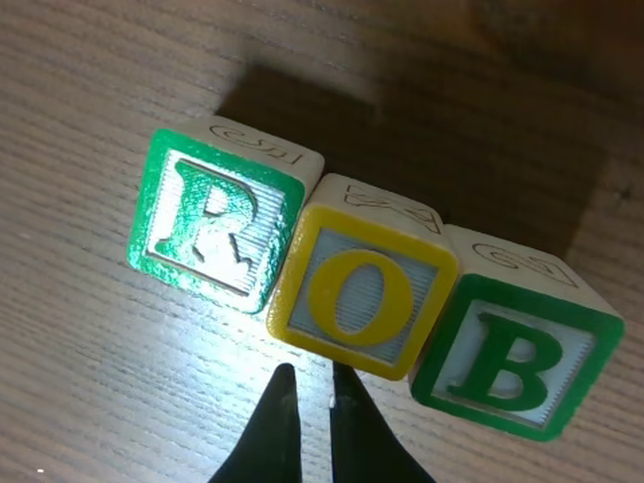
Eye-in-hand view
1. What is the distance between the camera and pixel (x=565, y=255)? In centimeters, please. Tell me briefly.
The depth of pixel (x=565, y=255) is 10.6 centimeters.
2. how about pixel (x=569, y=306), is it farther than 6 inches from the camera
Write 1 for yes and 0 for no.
0
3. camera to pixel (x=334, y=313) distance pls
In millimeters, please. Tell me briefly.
The camera sees pixel (x=334, y=313) at a depth of 84 millimeters.
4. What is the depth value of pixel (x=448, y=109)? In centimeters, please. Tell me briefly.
Pixel (x=448, y=109) lies at roughly 9.8 centimeters from the camera.
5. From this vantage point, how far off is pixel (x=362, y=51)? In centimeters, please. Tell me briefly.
The range from the camera to pixel (x=362, y=51) is 9.7 centimeters.
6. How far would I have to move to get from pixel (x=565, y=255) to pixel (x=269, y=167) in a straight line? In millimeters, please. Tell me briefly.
Pixel (x=565, y=255) and pixel (x=269, y=167) sit about 75 millimeters from each other.
